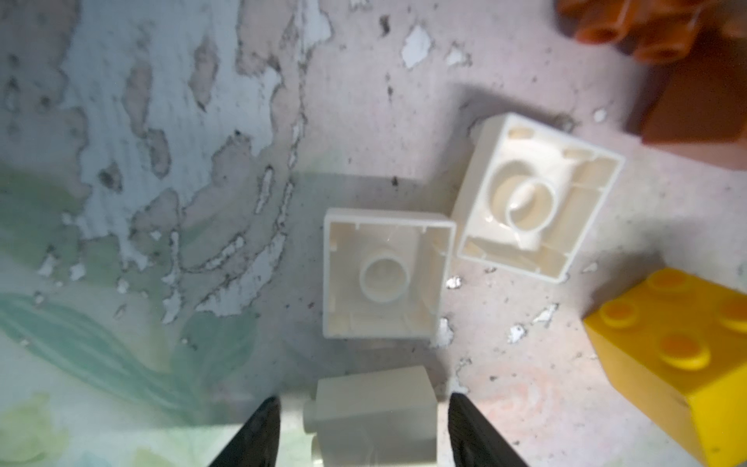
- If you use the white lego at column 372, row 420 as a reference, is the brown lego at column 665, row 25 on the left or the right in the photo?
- right
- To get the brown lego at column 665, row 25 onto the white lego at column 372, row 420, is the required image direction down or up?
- down
